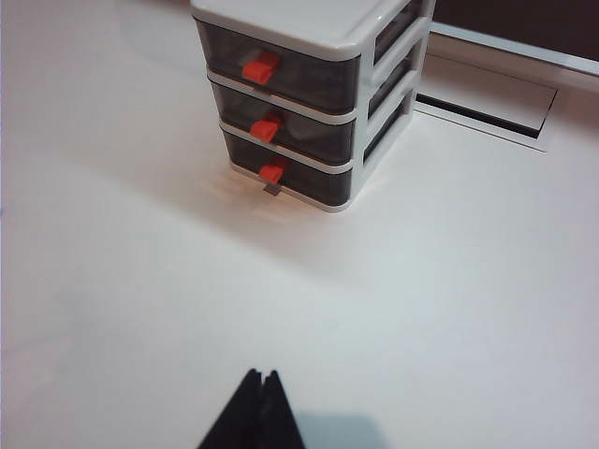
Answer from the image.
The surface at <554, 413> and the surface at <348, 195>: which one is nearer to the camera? surface at <554, 413>
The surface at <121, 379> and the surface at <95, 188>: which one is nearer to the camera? surface at <121, 379>
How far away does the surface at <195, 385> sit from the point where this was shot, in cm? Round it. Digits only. 29
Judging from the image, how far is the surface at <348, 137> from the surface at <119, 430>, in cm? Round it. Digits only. 25
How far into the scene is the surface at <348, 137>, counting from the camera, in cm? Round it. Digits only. 31
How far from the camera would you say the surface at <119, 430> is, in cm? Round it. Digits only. 27
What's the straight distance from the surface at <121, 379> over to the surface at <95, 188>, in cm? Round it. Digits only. 19
